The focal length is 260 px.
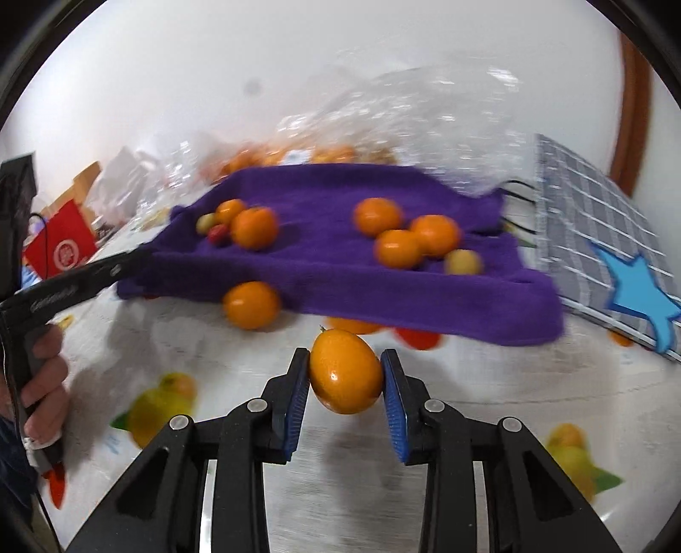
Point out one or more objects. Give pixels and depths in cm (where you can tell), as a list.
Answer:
- small red fruit [218,233]: 23.7 cm
- loose orange [251,304]: 16.1 cm
- purple towel [340,272]: 15.7 cm
- blue star [639,293]
- red box [59,251]
- orange kumquat-shaped fruit [346,373]: 9.8 cm

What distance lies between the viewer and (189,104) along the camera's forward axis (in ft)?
1.358

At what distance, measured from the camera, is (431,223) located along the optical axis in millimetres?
201

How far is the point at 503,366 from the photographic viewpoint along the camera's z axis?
0.459 ft

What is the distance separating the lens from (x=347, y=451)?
11.5 cm

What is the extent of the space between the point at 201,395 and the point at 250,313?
0.209 feet

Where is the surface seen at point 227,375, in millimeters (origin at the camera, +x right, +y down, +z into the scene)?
(-75, 55, 149)

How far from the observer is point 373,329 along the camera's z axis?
17.2 cm

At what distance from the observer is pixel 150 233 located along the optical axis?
30.4 centimetres

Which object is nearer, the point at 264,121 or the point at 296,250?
the point at 296,250

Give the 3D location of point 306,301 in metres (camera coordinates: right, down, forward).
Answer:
(-0.026, 0.008, 0.176)

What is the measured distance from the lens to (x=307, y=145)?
1.278ft

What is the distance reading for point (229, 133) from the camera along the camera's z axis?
465 mm

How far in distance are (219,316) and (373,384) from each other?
0.140m

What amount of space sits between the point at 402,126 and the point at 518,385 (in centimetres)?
34.3

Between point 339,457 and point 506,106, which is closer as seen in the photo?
point 339,457

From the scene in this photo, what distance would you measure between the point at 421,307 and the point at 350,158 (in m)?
0.304
